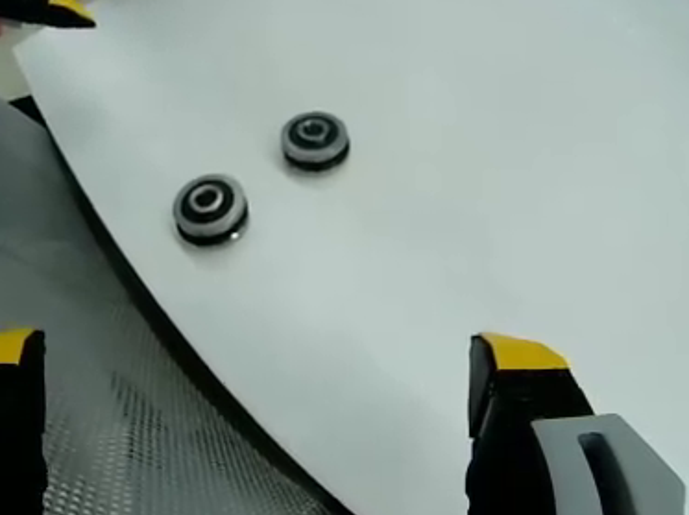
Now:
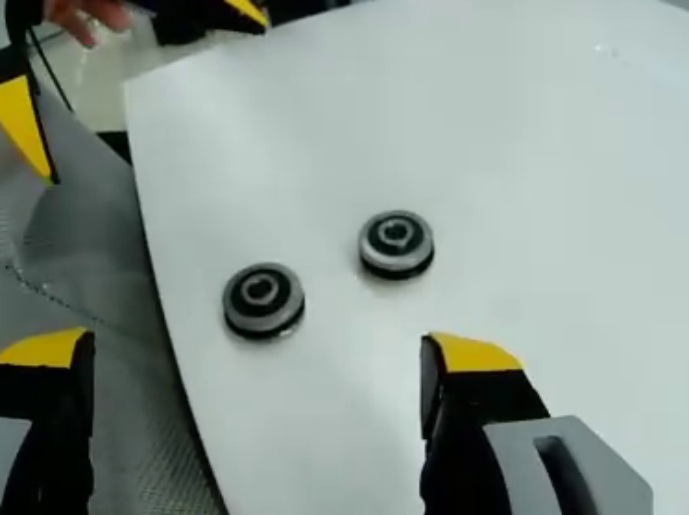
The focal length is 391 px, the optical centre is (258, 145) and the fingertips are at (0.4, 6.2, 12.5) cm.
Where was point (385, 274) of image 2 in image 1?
[309, 166]
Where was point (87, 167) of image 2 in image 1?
[8, 135]
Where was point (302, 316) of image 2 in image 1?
[247, 215]
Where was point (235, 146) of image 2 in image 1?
[143, 84]
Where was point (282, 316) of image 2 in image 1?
[230, 218]
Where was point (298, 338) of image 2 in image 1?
[248, 236]
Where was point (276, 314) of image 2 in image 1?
[224, 218]
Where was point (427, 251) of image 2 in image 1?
[344, 143]
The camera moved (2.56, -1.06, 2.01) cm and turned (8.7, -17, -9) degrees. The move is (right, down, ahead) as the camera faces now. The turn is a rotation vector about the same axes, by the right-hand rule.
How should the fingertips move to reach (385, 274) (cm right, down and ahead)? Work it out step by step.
In image 1: (309, 166)
Lens distortion: too large to triangulate
Depth ≈ 19.0 cm
Right of the camera ≈ 6.7 cm
Down from the camera ≈ 6.8 cm
From the fingertips = (right, down, depth) - fingertips = (6.7, 6.8, 19.0) - (0.4, 6.2, 12.5) = (6.3, 0.6, 6.5) cm
Would closing now pinch that exact spot? no
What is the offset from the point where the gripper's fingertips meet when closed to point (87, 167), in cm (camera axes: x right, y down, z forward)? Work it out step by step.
In image 1: (8, 135)
Lens distortion: too large to triangulate
Depth ≈ 33.0 cm
Right of the camera ≈ -15.4 cm
Down from the camera ≈ 1.9 cm
From the fingertips = (right, down, depth) - fingertips = (-15.4, 1.9, 33.0) - (0.4, 6.2, 12.5) = (-15.8, -4.3, 20.5) cm
Would closing now pinch that exact spot? no
